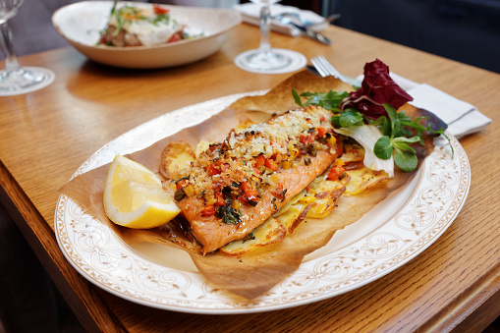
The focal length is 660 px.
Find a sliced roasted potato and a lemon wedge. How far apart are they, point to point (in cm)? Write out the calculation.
Sliced roasted potato: at (257, 238), depth ~ 52.0 cm
Lemon wedge: at (136, 195), depth ~ 49.8 cm
Difference across the image ~ 9.9 cm
Depth difference = 52.0 - 49.8 = 2.2 cm
Total distance = sqrt(difference across the image**2 + depth difference**2) = sqrt(9.9**2 + 2.2**2) = 10.1 cm
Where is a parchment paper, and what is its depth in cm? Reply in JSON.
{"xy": [267, 257], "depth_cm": 48.5}
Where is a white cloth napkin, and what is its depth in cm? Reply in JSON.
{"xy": [444, 107], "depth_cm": 69.1}
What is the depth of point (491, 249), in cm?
50.8
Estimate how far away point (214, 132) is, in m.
0.644
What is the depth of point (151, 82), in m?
0.835
